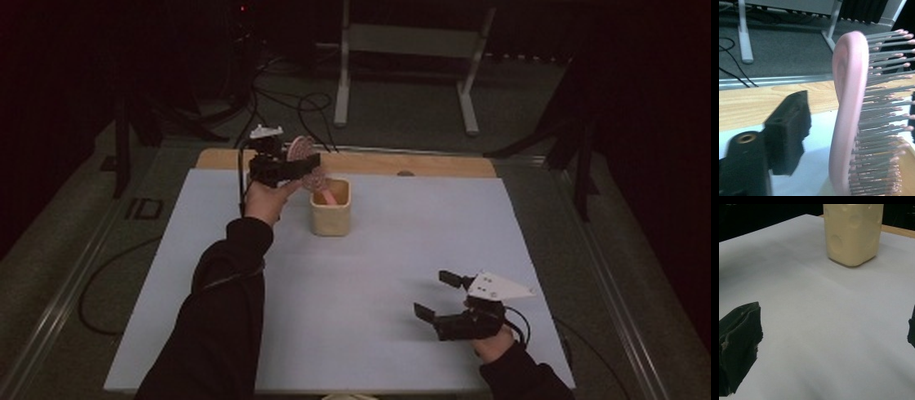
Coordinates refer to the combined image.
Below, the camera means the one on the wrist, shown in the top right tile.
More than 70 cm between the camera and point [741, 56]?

yep

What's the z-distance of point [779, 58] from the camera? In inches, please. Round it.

Close to 56 in.

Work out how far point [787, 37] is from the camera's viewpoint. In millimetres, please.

About 1647 mm.

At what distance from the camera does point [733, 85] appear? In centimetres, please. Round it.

116 cm or so.

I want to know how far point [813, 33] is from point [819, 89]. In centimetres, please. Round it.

Estimated: 156 cm.

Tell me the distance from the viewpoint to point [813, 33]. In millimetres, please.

1811 mm or so.

